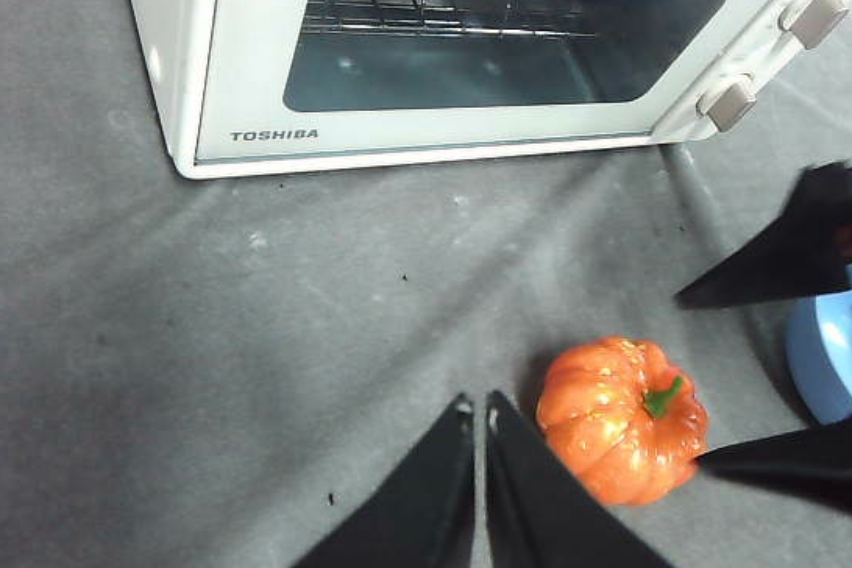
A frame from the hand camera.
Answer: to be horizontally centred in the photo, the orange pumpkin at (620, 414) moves left.
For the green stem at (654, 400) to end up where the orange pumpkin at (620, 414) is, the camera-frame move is 2.0 cm to the left, 0.3 cm down and 1.7 cm back.
